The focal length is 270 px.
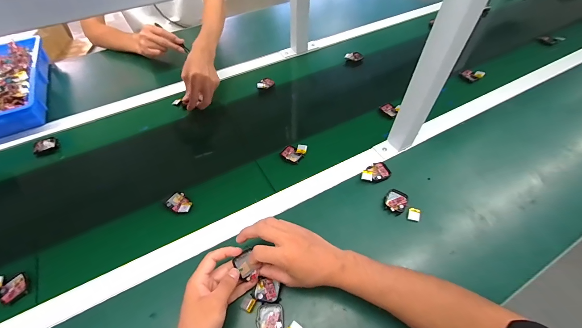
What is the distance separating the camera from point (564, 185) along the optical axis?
51.6cm

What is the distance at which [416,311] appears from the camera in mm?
349

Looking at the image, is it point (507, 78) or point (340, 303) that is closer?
point (340, 303)

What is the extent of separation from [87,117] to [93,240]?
0.363 meters

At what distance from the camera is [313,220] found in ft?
1.609

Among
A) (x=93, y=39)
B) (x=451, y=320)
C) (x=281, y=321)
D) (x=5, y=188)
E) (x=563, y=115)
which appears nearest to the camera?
(x=451, y=320)

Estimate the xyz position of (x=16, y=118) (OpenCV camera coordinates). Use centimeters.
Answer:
(-60.3, -9.9, 59.6)

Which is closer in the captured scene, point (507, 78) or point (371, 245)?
point (371, 245)

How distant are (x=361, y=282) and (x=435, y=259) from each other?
181 mm

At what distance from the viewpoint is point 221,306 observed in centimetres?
34.9

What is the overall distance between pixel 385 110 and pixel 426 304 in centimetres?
43.2

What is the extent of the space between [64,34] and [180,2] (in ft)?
4.789

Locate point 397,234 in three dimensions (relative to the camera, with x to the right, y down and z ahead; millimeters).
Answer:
(185, 123, 472)

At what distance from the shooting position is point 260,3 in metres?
2.324

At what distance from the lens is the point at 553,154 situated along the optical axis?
56.5cm

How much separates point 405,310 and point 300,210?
224 millimetres

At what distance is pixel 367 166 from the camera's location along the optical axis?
1.790 feet

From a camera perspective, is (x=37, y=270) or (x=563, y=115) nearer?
(x=37, y=270)

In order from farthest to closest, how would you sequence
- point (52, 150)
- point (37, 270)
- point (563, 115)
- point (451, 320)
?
1. point (563, 115)
2. point (52, 150)
3. point (37, 270)
4. point (451, 320)

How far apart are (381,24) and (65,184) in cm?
129.6

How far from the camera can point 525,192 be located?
51.1 cm

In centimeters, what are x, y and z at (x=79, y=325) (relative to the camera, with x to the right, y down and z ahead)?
(-29.8, 22.8, 38.3)

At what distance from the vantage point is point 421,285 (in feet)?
1.182
